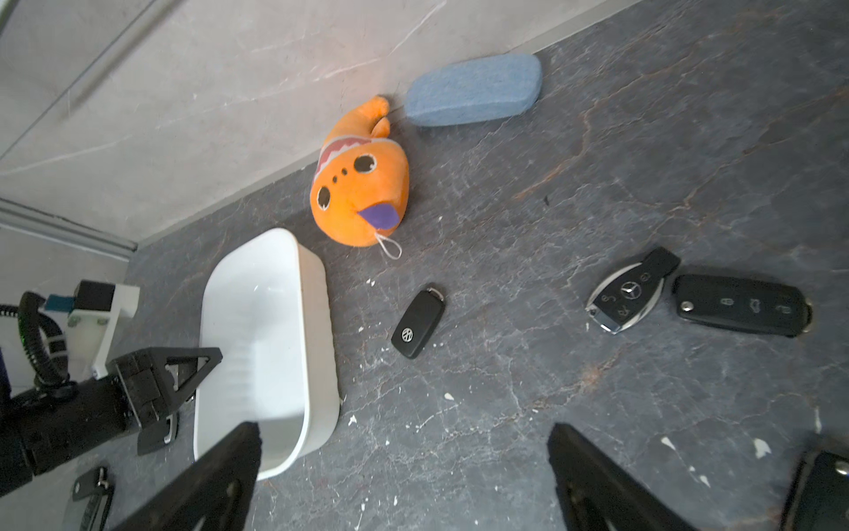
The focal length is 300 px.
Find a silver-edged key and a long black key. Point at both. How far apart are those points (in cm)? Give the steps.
Silver-edged key: at (627, 297), depth: about 22.9 cm
Long black key: at (739, 304), depth: about 20.1 cm
Gap in the image plane: about 5.5 cm
Depth gap = 22.9 - 20.1 = 2.8 cm
Total distance = sqrt(gap in the image plane^2 + depth gap^2) = sqrt(5.5^2 + 2.8^2) = 6.2 cm
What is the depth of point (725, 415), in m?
0.200
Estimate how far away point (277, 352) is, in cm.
39.0
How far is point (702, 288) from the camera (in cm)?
21.1
